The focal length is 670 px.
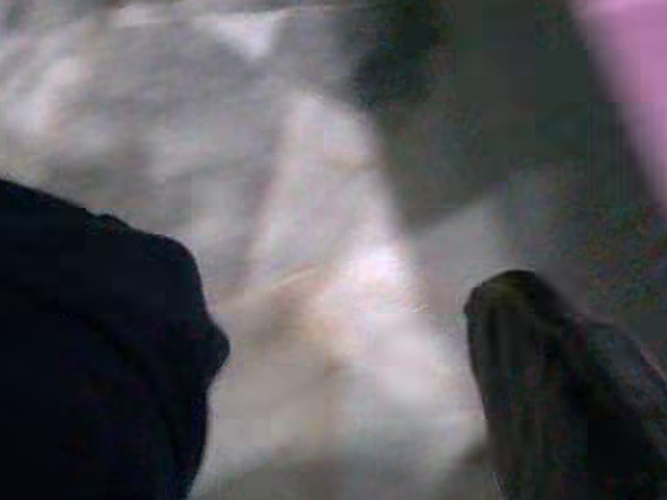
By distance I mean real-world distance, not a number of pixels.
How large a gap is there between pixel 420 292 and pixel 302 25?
1.364 ft

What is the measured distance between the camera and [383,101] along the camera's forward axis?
0.88 m

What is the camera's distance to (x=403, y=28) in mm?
929

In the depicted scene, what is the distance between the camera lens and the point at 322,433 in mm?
694

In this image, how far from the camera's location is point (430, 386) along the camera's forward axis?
721mm

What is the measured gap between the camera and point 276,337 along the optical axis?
0.74 metres

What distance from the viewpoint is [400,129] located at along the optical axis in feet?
2.83

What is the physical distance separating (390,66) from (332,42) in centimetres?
8.7

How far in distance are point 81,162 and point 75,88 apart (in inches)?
4.83

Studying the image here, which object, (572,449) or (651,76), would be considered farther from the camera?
(651,76)

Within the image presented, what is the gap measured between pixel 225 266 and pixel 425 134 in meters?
0.30

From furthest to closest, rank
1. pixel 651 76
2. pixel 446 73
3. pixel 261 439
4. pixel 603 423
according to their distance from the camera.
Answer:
pixel 446 73 → pixel 261 439 → pixel 651 76 → pixel 603 423

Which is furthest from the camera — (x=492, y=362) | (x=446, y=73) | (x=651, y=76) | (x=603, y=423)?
(x=446, y=73)

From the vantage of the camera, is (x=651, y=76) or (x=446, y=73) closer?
(x=651, y=76)

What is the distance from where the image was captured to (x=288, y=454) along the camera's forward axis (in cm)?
68.2

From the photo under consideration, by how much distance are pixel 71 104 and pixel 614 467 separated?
0.92 meters

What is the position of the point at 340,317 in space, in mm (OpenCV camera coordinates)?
(7, 76, 754)

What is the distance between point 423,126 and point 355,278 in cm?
22.4

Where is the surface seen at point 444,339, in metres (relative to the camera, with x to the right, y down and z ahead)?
(0.120, 0.098, 0.746)

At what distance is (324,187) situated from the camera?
82.5 centimetres

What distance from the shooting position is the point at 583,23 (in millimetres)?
419

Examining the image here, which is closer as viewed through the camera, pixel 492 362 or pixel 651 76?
pixel 492 362

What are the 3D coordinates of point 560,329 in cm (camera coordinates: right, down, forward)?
(2.6, 0.9, 7.9)
